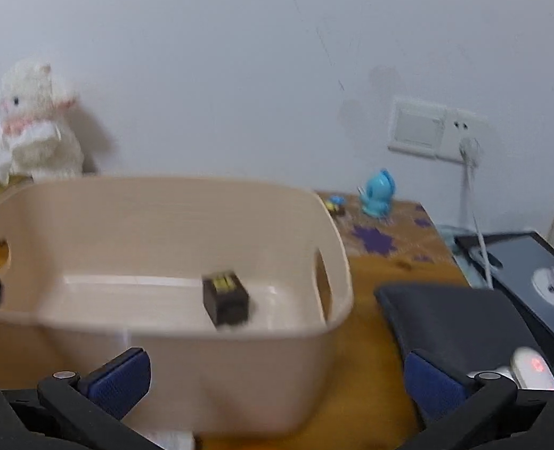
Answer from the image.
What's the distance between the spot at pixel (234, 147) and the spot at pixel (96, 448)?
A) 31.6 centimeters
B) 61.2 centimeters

B

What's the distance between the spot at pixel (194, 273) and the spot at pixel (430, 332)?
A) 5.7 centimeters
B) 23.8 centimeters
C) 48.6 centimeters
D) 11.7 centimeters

B

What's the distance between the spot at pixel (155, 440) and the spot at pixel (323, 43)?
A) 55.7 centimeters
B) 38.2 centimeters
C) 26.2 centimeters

A

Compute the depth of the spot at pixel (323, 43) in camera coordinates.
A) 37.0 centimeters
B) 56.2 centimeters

B

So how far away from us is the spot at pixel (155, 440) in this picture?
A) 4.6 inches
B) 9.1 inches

B

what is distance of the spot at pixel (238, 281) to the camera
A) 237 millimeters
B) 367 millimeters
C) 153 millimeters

B

